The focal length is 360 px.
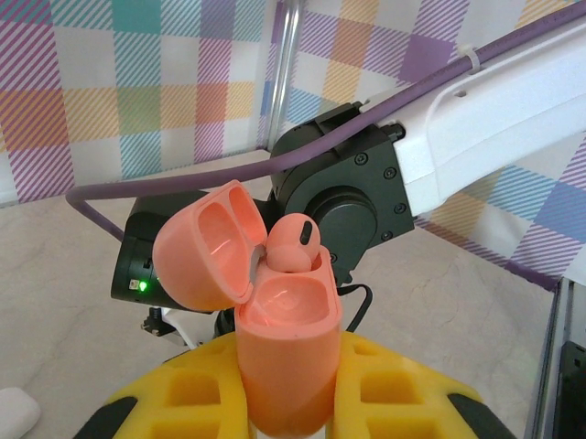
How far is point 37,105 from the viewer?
1.753ft

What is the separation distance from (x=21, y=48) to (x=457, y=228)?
82.5 centimetres

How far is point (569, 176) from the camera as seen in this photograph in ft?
2.052

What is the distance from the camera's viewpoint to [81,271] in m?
0.457

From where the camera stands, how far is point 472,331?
1.637ft

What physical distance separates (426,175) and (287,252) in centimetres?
11.2

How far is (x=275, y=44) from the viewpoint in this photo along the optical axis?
86.8 cm

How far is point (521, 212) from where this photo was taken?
0.688 metres

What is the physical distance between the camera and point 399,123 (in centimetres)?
17.0

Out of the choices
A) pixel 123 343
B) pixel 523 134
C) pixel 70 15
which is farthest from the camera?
pixel 70 15

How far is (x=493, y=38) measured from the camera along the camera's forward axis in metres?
0.636

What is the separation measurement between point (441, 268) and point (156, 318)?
499 millimetres

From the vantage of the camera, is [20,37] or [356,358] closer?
[356,358]

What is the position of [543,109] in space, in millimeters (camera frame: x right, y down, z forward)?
(126, -55, 175)

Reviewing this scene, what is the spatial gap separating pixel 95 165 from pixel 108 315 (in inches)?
13.67

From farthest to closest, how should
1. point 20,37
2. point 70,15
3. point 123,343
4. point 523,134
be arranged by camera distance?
point 70,15
point 20,37
point 123,343
point 523,134

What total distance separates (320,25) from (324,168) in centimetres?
79.3

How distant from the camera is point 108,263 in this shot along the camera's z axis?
478 mm

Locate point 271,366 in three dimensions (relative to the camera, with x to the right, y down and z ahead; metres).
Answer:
(-0.003, 0.026, 0.064)

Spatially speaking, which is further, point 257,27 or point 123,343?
point 257,27

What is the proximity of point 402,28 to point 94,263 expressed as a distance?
0.708 meters

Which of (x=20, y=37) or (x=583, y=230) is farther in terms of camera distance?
(x=583, y=230)

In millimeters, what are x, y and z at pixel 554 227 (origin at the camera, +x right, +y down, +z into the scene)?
(496, 12, 662)
